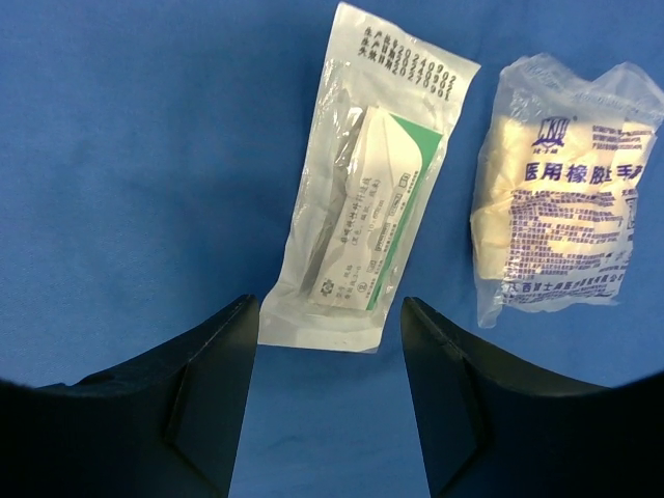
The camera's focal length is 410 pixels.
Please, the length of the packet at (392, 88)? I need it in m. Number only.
0.127
